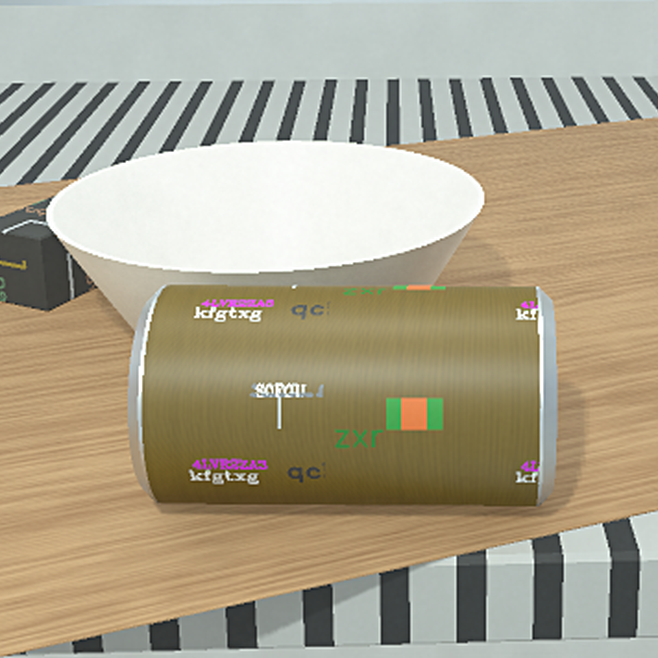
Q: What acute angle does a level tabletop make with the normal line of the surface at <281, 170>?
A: 30°
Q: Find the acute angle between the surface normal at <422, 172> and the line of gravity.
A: 60°
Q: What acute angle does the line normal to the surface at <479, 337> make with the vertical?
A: 34°
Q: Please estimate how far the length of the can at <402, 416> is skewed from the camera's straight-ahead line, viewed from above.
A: 83°
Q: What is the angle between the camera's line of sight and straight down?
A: 67°
